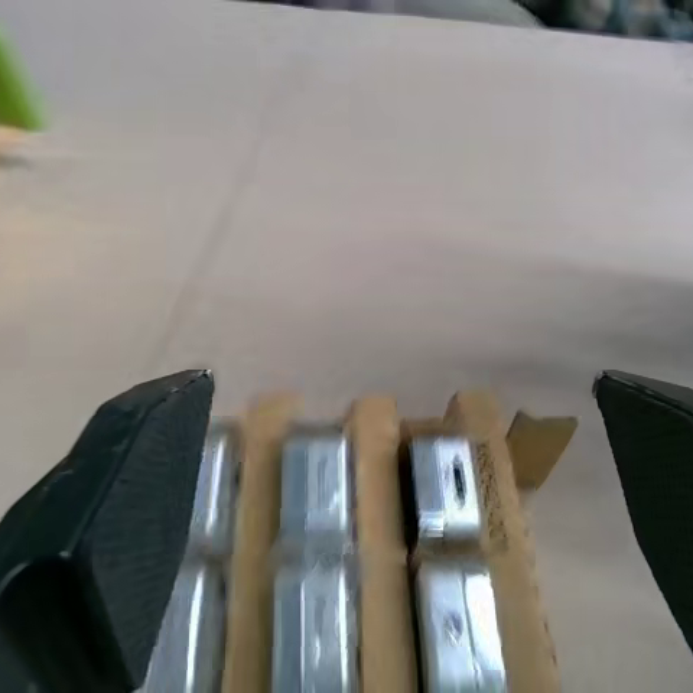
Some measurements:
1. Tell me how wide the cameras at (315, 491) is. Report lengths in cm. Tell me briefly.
It's about 2.5 centimeters across.
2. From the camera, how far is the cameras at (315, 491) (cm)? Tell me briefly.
Close to 20.0 centimeters.
